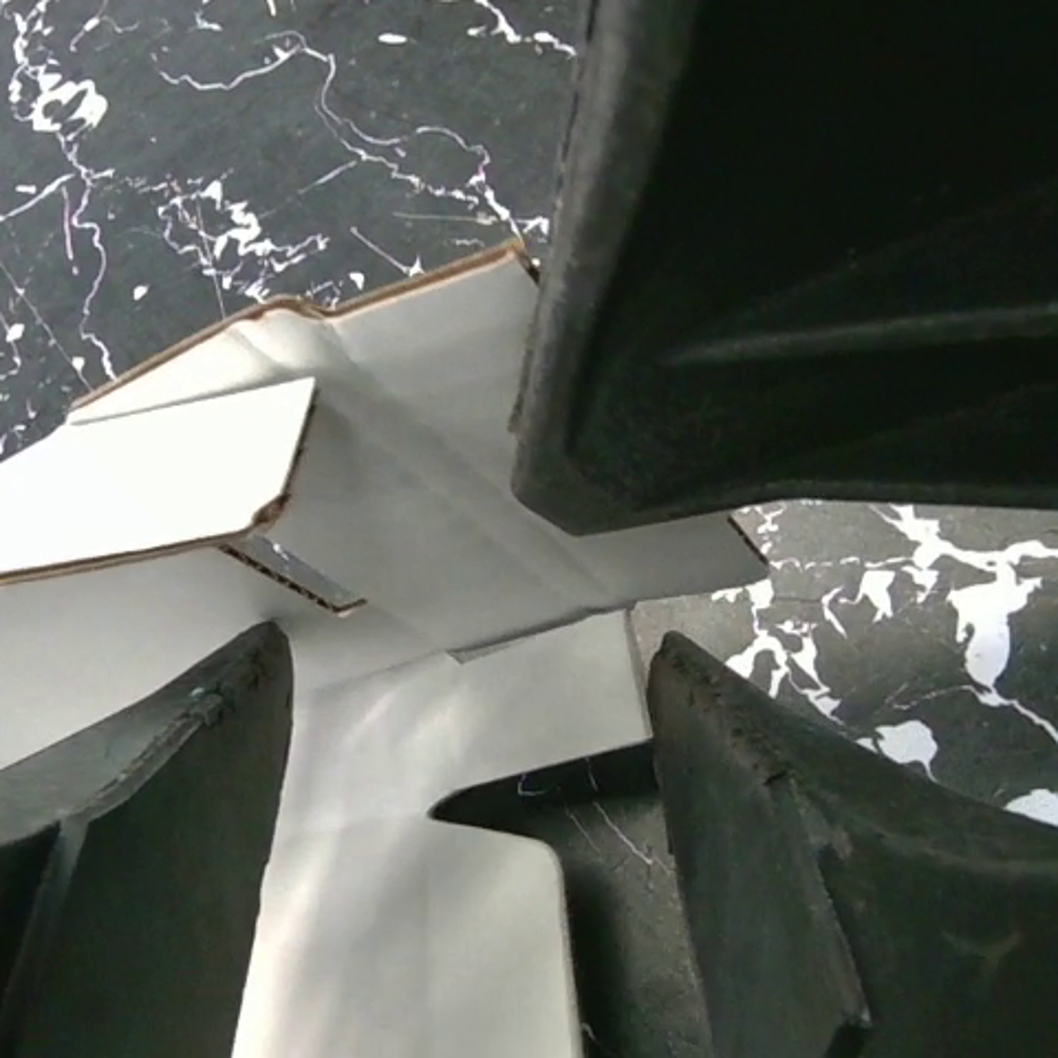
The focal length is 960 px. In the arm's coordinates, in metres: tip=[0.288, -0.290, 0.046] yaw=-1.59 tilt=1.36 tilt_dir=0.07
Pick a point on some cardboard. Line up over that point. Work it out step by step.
Cardboard: pixel (276, 474)
Where the gripper would land: (467, 651)
Gap right in the picture ~ 0.011 m, after correcting for the viewing angle (in raw pixels, the point is left of the landing spot)
Gap up in the picture ~ -0.008 m, after correcting for the viewing angle (in raw pixels, the point is above the landing spot)
Picture right, in the arm's axes = (cos(yaw), sin(yaw)) = (cos(-1.59), sin(-1.59)) = (-0.019, -1.000)
Picture up, in the arm's axes = (-sin(yaw), cos(yaw)) = (1.000, -0.019)
Move = gap right * picture right + gap up * picture up = 0.011 * (-0.019, -1.000) + (-0.008) * (1.000, -0.019) = (-0.008, -0.011) m
Target = tip + move = (0.288, -0.290) + (-0.008, -0.011) = (0.280, -0.301) m
Distance to move = sqrt((-0.008)**2 + (-0.011)**2) = 0.014 m
Lined up to begin with (within 0.02 m)? 0.014 < 0.02, so yes
